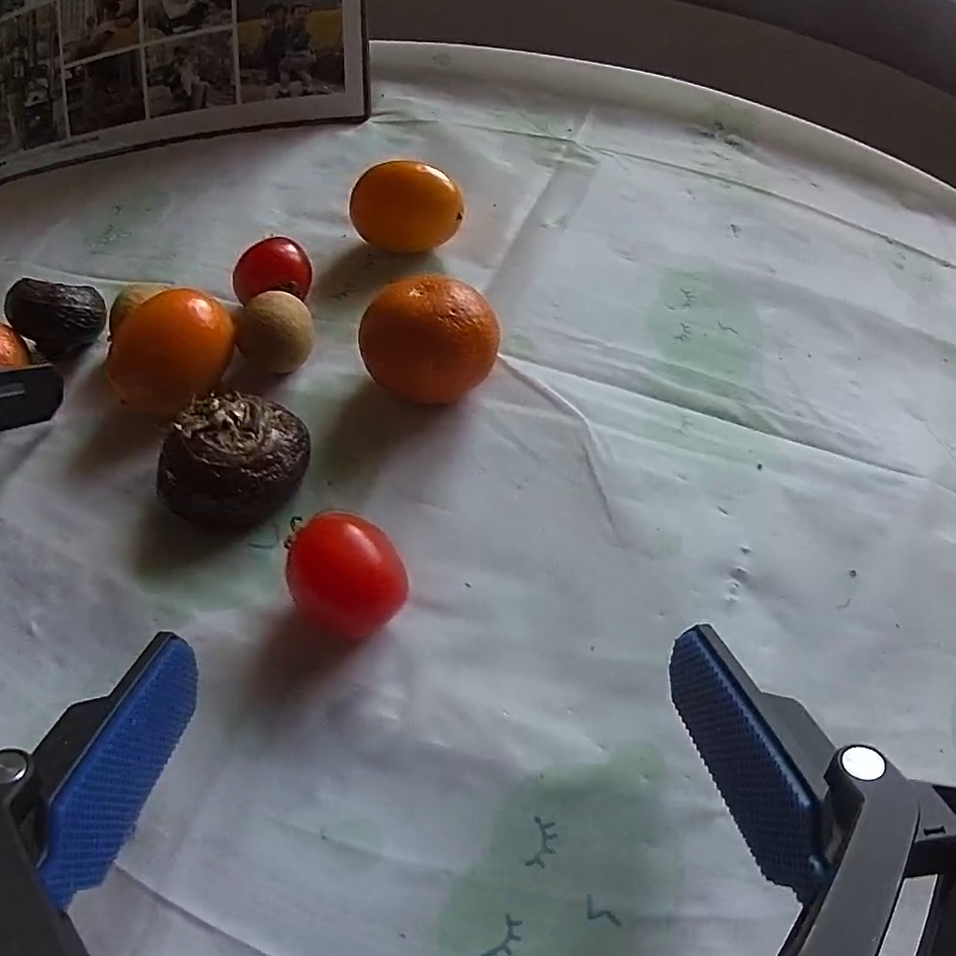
The span of the red tomato at [346, 572] from edge to edge is 1in.
